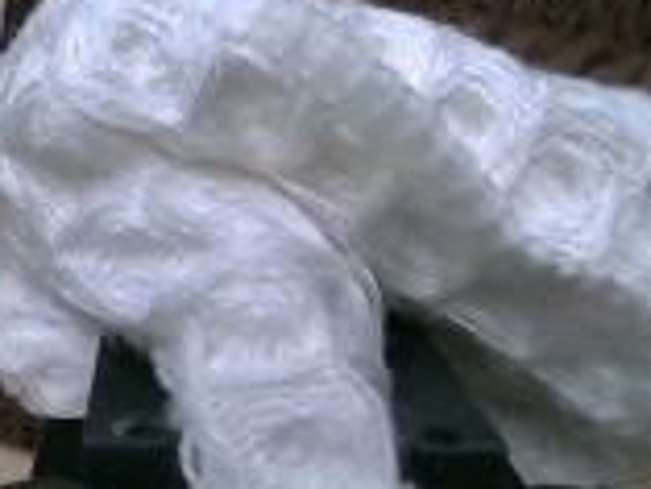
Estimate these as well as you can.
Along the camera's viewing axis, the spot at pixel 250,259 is 8 centimeters out.
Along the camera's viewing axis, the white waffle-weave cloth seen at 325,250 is 8 centimeters out.
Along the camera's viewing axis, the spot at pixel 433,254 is 9 centimeters out.
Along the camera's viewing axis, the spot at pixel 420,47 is 8 centimeters out.
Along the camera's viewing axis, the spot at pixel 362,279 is 9 centimeters out.
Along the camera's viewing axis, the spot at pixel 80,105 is 8 centimeters out.
